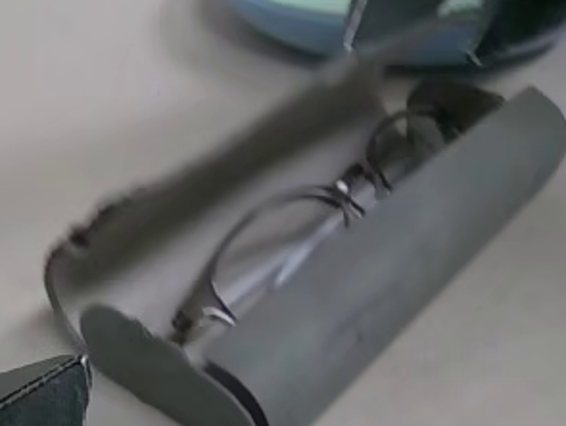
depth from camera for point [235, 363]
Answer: 16.1 cm
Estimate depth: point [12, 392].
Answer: 8.0 cm
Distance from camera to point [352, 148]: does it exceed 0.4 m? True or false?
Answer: False
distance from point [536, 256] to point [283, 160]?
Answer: 9.1 cm
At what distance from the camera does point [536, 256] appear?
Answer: 23.3 cm
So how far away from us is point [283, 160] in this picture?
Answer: 26.9 cm
